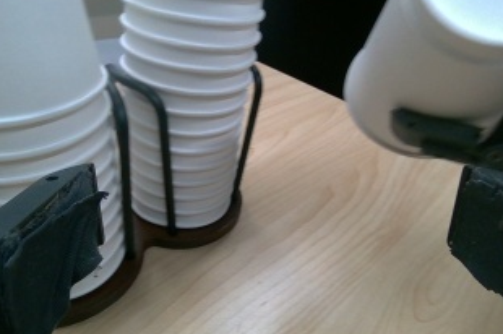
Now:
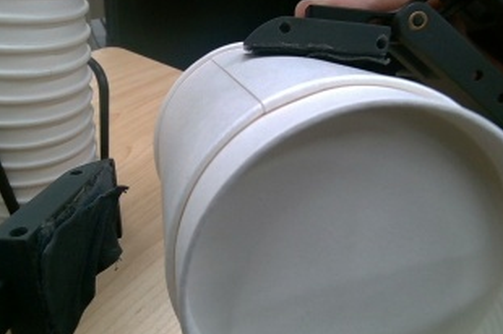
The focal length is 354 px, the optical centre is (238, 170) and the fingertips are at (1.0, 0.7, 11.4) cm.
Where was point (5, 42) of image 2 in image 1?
[197, 41]
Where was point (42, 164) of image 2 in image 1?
[199, 152]
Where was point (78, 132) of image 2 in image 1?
[232, 127]
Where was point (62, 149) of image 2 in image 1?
[216, 142]
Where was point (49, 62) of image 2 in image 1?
[226, 62]
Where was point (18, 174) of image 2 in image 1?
[179, 159]
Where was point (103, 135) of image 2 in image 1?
[247, 133]
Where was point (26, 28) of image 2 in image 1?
[216, 30]
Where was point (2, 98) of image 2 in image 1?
[184, 89]
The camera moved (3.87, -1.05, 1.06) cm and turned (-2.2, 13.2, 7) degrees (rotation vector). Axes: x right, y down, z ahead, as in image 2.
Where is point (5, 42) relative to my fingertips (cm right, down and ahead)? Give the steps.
In image 1: (197, 41)
Lens distortion: small
With the camera's turn undone = (197, 41) rotated by (2.2, -13.2, -7) degrees = (91, 28)
Parallax in x = 91 - 5 = 86 px
Pixels from centre = 91 - 238 = -147 px
Depth = (focal length * move right - pixels from centre * move ahead) / parallax = (354 * 3.87 - (-147) * 1.06) / 86 = (1369.98 - (-155.82)) / 86 = 1525.8 / 86 = 17.7 cm
Right of the camera = (x - centre x) * depth / focal length = (5 - 238) * 17.7 / 354 = -11.6 cm
Down from the camera = (y - centre y) * depth / focal length = (42 - 170) * 17.7 / 354 = -6.4 cm
From the fingertips = (right, down, depth) - fingertips = (-11.6, -6.4, 17.7) - (1.0, 0.7, 11.4) = (-12.6, -7.1, 6.3) cm
Between the fingers? no
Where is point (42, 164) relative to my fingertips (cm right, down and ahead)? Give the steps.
In image 1: (199, 152)
Lens distortion: small
With the camera's turn undone = (199, 152) rotated by (2.2, -13.2, -7) degrees = (110, 147)
Parallax in x = 110 - 42 = 68 px
Pixels from centre = 110 - 238 = -128 px
Depth = (focal length * move right - pixels from centre * move ahead) / parallax = (354 * 3.87 - (-128) * 1.06) / 68 = (1369.98 - (-135.68)) / 68 = 1505.66 / 68 = 22.1 cm
Right of the camera = (x - centre x) * depth / focal length = (42 - 238) * 22.1 / 354 = -12.2 cm
Down from the camera = (y - centre y) * depth / focal length = (164 - 170) * 22.1 / 354 = -0.4 cm
From the fingertips = (right, down, depth) - fingertips = (-12.2, -0.4, 22.1) - (1.0, 0.7, 11.4) = (-13.2, -1.1, 10.7) cm
Between the fingers? no
